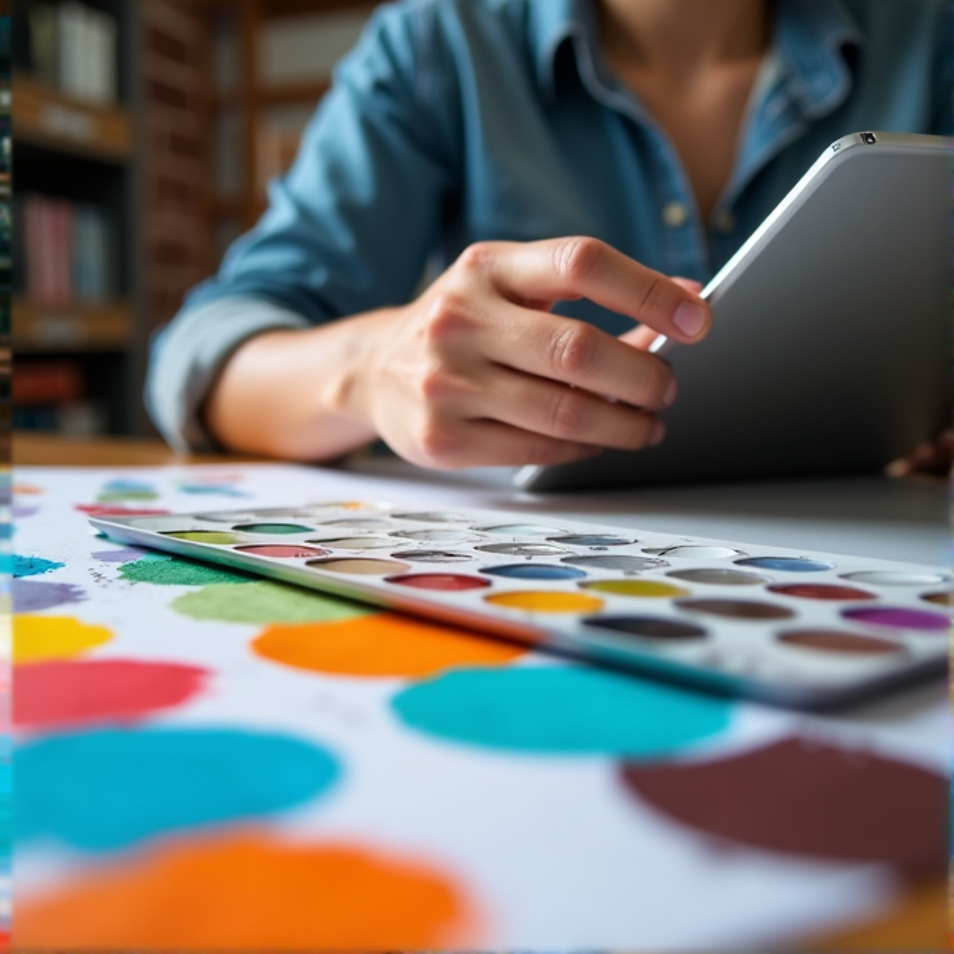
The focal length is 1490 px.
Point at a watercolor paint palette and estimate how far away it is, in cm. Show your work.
Position in the image: (603, 594)
Edges: (105, 516), (940, 643)
Span in pixels = √((940 − 105)² + (643 − 516)²) = 845 px
Physical span ≈ 22.9 cm
Distance from the camera = focal length × physical span / span in pixels = 1490 × 22.9 / 845 = 40.4 cm
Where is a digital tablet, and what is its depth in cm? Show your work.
Position in the image: (813, 334)
Edges: (636, 486), (951, 153)
Span in pixels = √((951 − 636)² + (486 − 153)²) = 458 px
Physical span ≈ 20.0 cm
Distance from the camera = focal length × physical span / span in pixels = 1490 × 20.0 / 458 = 65.1 cm
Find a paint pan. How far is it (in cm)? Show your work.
Position in the image: (839, 641)
Edges: (777, 637), (902, 648)
Span in pixels = √((902 − 777)² + (648 − 637)²) = 125 px
Physical span ≈ 2.9 cm
Distance from the camera = focal length × physical span / span in pixels = 1490 × 2.9 / 125 = 34.6 cm
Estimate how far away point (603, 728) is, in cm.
31.9
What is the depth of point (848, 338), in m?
0.67
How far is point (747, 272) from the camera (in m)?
0.57
